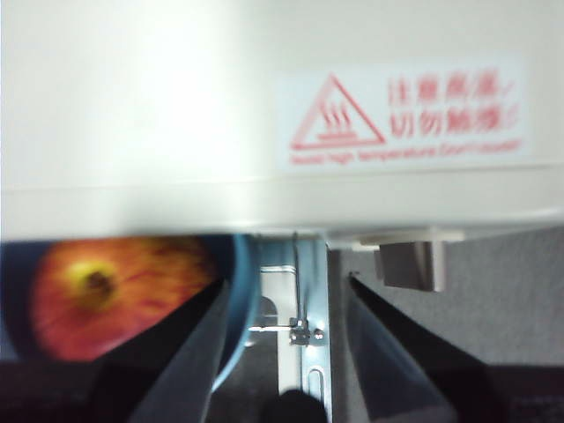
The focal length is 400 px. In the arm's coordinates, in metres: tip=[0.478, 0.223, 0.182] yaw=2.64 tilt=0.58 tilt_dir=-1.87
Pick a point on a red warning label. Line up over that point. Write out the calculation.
Red warning label: at (405, 119)
Spot straight below the gripper: (313, 287)
Offset right in the image ≈ 0.033 m
Offset up in the image ≈ 0.038 m
Image right, in the arm's axes = (cos(yaw), sin(yaw)) = (cos(2.64), sin(2.64)) = (-0.877, 0.481)
Image up, in the arm's axes = (-sin(yaw), cos(yaw)) = (-0.481, -0.877)
Move = offset right · image right + offset up · image up = 0.033 · (-0.877, 0.481) + 0.038 · (-0.481, -0.877) = (-0.047, -0.017) m
Goal = tip + move = (0.478, 0.223) + (-0.047, -0.017) = (0.431, 0.206) m
Distance to move = √((-0.047)² + (-0.017)²) = 0.050 m
Lined up before the move (within 0.02 m)? 0.050 ≥ 0.02, so no
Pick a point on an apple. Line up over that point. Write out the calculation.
Apple: at (115, 295)
Spot straight below the gripper: (313, 287)
Offset right in the image ≈ -0.070 m
Offset up in the image ≈ -0.004 m
Image right, in the arm's axes = (cos(yaw), sin(yaw)) = (cos(2.64), sin(2.64)) = (-0.877, 0.481)
Image up, in the arm's axes = (-sin(yaw), cos(yaw)) = (-0.481, -0.877)
Move = offset right · image right + offset up · image up = -0.070 · (-0.877, 0.481) + (-0.004) · (-0.481, -0.877) = (0.063, -0.030) m
Goal = tip + move = (0.478, 0.223) + (0.063, -0.030) = (0.541, 0.193) m
Distance to move = √(0.063² + (-0.030)²) = 0.070 m
Lined up before the move (within 0.02 m)? 0.070 ≥ 0.02, so no
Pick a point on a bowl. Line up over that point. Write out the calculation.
Bowl: at (242, 308)
Spot straight below the gripper: (313, 287)
Offset right in the image ≈ -0.024 m
Offset up in the image ≈ -0.010 m
Image right, in the arm's axes = (cos(yaw), sin(yaw)) = (cos(2.64), sin(2.64)) = (-0.877, 0.481)
Image up, in the arm's axes = (-sin(yaw), cos(yaw)) = (-0.481, -0.877)
Move = offset right · image right + offset up · image up = -0.024 · (-0.877, 0.481) + (-0.010) · (-0.481, -0.877) = (0.026, -0.003) m
Goal = tip + move = (0.478, 0.223) + (0.026, -0.003) = (0.504, 0.220) m
Distance to move = √(0.026² + (-0.003)²) = 0.026 m
Lined up before the move (within 0.02 m)? 0.026 ≥ 0.02, so no
